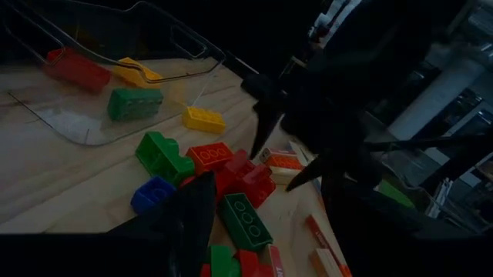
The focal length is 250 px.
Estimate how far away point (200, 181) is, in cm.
9.4
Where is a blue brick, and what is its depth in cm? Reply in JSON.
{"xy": [156, 189], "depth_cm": 24.6}
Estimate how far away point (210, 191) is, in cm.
9.3
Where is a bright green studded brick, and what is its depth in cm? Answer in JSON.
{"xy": [134, 103], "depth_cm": 31.8}
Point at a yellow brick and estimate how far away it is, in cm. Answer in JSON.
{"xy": [204, 120], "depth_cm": 40.4}
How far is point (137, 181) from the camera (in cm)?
26.9
